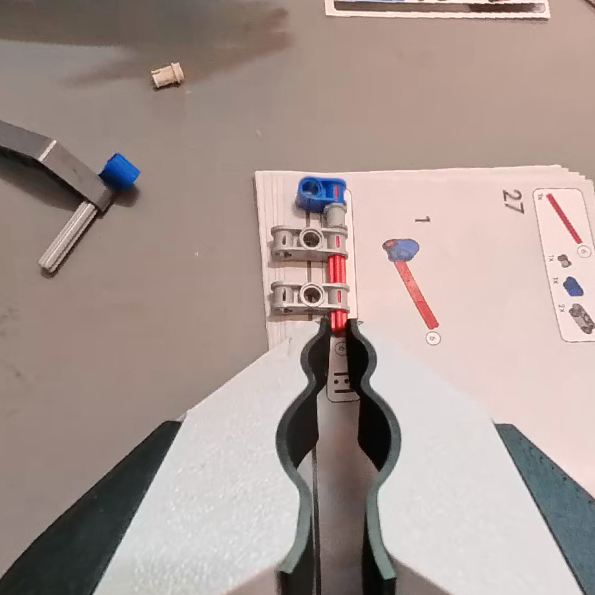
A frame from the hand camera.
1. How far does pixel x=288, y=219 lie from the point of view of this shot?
That's 16.8 centimetres.
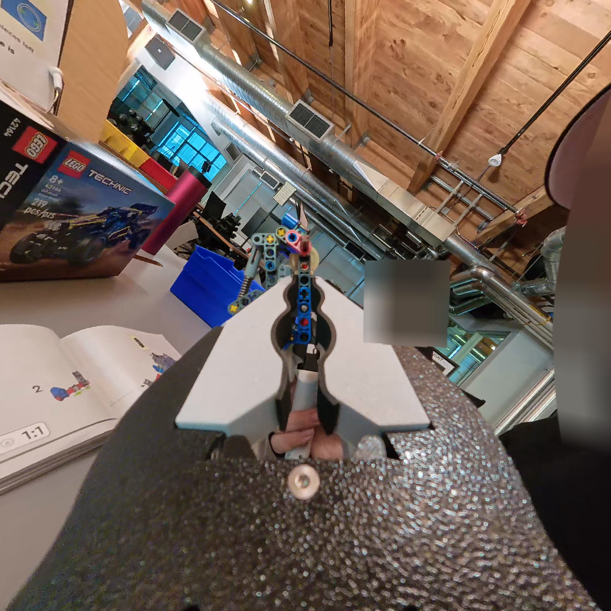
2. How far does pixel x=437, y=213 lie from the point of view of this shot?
That's 354.1 centimetres.
